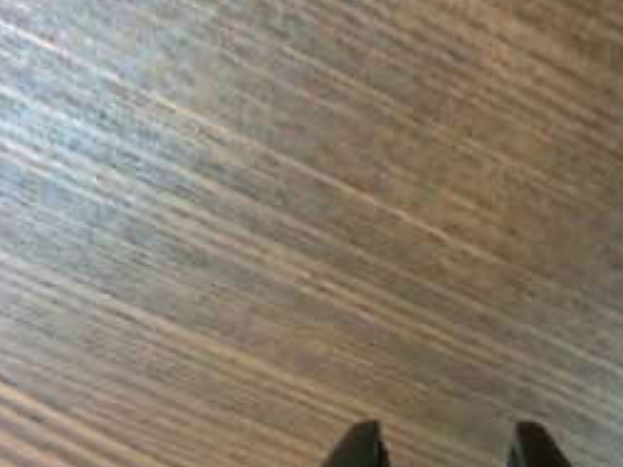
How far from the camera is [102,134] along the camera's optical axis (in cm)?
11.5

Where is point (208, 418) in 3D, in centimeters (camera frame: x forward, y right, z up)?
(14.0, -1.6, -3.0)

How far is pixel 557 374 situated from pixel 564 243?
0.078ft

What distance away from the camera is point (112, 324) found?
13.3 centimetres

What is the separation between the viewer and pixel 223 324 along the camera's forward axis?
0.129 metres

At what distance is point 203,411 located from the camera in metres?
0.139

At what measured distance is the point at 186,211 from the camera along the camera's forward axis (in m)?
0.119

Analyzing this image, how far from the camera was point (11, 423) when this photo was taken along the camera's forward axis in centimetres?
15.0

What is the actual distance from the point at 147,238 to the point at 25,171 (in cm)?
1.9

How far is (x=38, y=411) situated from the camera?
14.7 centimetres

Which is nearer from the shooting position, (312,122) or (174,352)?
(312,122)

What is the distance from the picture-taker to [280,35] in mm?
102

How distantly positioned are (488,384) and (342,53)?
57 millimetres

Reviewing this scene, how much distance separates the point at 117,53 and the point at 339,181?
3.3 cm

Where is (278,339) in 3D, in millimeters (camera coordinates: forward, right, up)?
(128, -4, -16)

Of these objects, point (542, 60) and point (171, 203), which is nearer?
point (542, 60)

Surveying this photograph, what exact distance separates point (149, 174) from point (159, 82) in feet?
0.046

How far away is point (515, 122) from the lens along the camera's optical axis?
0.331ft

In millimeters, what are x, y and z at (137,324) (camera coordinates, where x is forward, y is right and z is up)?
(132, -26, -14)

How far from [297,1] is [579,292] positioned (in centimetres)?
5.6
